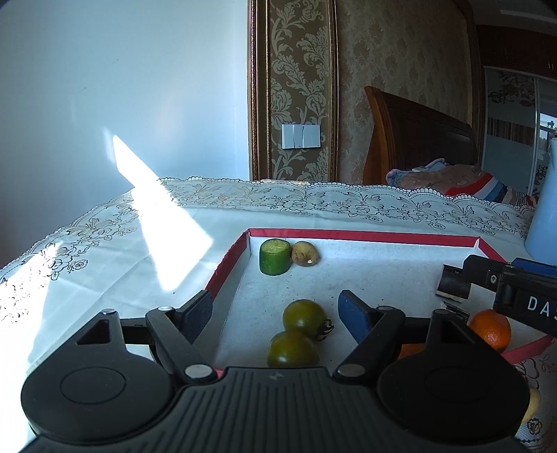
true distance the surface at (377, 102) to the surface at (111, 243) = 1192 mm.
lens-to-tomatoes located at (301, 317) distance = 179 mm.
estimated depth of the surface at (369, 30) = 961 mm.
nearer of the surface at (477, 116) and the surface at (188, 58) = The surface at (188, 58).
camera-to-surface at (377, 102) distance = 1051 mm.
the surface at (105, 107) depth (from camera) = 602 mm.
